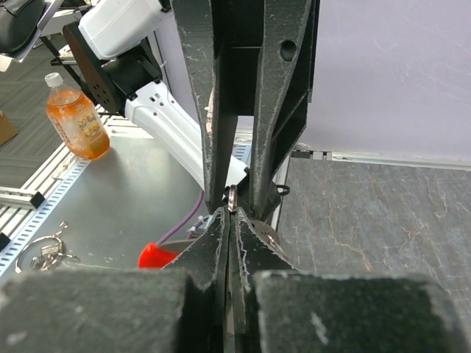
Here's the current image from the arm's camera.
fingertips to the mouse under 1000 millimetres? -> yes
